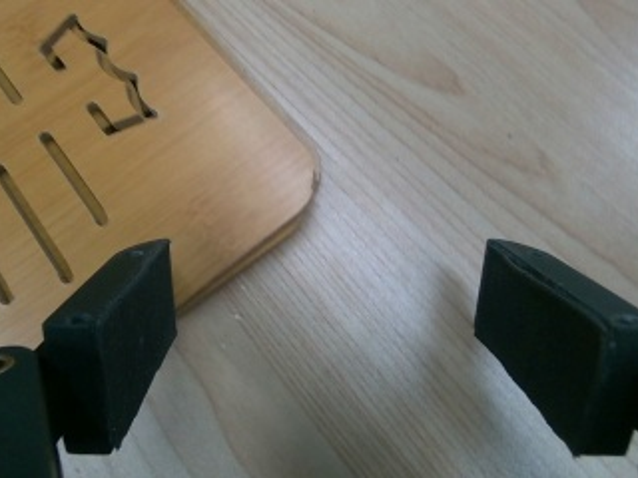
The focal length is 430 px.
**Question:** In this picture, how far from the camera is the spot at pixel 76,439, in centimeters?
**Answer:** around 6.3cm

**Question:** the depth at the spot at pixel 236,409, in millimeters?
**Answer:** around 106mm

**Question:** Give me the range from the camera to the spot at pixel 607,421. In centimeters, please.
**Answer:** around 6.6cm

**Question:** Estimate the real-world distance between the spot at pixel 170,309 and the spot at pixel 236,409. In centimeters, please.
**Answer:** around 3.6cm

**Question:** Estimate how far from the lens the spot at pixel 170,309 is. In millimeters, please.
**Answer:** around 87mm

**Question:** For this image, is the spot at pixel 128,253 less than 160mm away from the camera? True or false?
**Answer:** true

